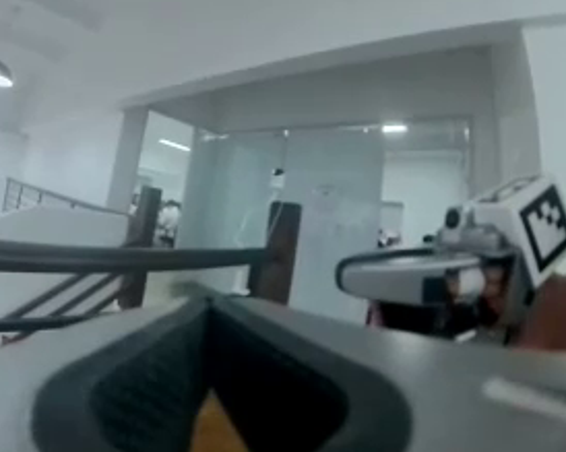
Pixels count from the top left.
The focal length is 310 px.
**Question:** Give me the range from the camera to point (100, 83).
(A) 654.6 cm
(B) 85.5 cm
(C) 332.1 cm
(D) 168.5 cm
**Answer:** (C)

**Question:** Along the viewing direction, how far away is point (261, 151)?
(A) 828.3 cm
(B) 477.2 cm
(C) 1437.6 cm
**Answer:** (B)

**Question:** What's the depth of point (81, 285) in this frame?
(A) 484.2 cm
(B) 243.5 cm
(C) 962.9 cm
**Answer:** (B)

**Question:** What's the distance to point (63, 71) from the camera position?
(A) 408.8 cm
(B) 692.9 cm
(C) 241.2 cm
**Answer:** (A)

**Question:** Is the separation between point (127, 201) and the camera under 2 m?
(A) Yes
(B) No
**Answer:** (B)

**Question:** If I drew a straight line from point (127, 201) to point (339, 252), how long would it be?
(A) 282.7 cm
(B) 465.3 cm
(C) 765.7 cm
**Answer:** (A)

